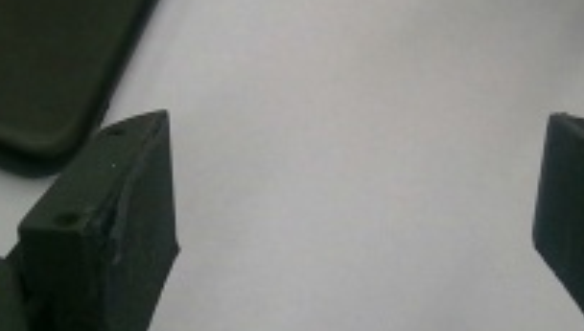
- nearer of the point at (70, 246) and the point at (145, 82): the point at (70, 246)
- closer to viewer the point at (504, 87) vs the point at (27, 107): the point at (27, 107)
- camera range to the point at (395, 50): 22.7 centimetres
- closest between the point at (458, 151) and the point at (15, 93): the point at (15, 93)
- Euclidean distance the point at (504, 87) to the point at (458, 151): 4.4 centimetres
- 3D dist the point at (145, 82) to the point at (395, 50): 9.5 centimetres
